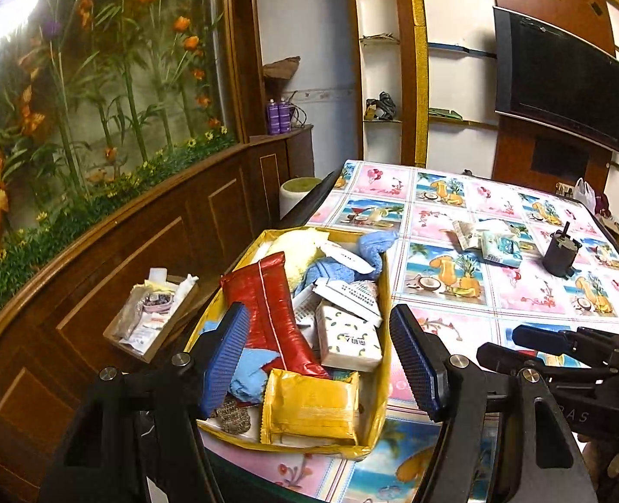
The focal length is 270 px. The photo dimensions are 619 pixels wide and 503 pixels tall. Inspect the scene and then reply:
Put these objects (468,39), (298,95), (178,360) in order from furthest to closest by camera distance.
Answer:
(298,95) → (468,39) → (178,360)

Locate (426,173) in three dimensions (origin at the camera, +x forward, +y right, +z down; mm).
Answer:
(621, 300, -200)

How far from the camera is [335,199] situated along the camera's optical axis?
23.14 inches

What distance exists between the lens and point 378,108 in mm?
1376

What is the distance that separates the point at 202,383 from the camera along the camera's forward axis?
0.069 metres

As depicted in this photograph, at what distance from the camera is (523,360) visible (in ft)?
0.367

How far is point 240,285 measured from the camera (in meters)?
0.278

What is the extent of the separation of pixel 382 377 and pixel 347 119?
5.698ft

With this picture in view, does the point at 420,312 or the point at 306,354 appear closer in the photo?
the point at 306,354

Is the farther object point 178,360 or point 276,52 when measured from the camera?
point 276,52

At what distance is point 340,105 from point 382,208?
4.477 ft

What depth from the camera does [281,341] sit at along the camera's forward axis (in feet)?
0.747

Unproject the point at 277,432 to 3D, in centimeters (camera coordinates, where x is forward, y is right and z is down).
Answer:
(16.8, -2.5, 13.7)

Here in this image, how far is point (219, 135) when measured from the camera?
119.0 cm

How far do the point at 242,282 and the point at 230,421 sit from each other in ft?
0.476

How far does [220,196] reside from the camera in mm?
1222

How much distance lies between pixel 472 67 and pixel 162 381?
1842mm

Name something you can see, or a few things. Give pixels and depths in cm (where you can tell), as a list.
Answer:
- blue towel (373,249): 32.8 cm
- yellow box (385,307)
- teal tissue pack (500,248): 34.9 cm
- black cup (559,256)
- yellow cloth (296,246): 34.6 cm
- light blue cloth (246,370): 19.0 cm
